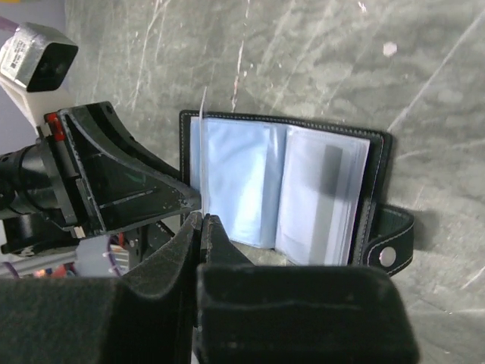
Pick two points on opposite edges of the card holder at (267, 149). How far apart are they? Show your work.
True size ≈ 9.8 cm
Opposite edges: (288, 256), (303, 119)
Size in the image = √((303 − 288)² + (256 − 119)²) = 138 px
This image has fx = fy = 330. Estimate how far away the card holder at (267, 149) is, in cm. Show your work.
Depth = focal length × true size ÷ size in the image = 330 × 9.8 ÷ 138 = 23.4 cm
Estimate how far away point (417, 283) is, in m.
0.178
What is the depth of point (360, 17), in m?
0.182
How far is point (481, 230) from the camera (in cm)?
15.2
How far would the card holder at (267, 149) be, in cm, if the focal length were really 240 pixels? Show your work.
Depth = focal length × true size ÷ size in the image = 240 × 9.8 ÷ 138 = 17.0 cm
